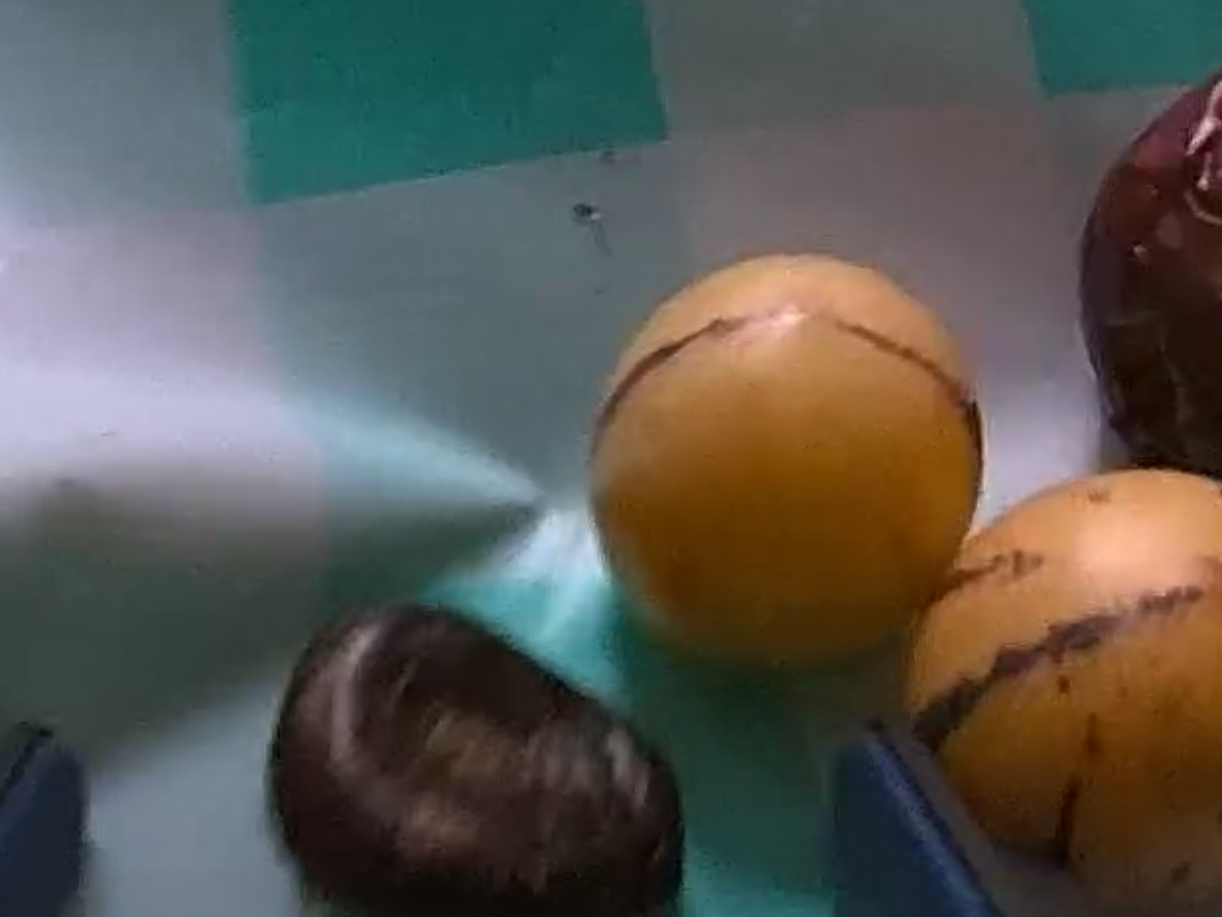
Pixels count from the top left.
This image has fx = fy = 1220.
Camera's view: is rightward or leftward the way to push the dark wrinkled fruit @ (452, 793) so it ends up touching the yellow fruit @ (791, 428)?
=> rightward
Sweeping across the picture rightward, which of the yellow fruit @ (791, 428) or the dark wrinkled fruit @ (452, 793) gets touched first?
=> the dark wrinkled fruit
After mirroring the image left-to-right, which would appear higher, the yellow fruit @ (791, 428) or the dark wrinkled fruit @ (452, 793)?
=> the yellow fruit
